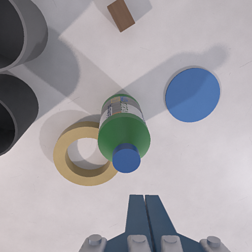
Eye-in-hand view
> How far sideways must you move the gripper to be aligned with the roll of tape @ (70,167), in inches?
Left 4.3 in
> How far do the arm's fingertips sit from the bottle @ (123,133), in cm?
13.4 cm
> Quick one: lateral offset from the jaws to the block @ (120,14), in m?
Left 0.018 m
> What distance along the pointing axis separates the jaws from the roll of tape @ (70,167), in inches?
10.3 in
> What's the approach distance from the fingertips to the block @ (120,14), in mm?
178 mm
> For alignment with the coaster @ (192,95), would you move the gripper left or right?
Right
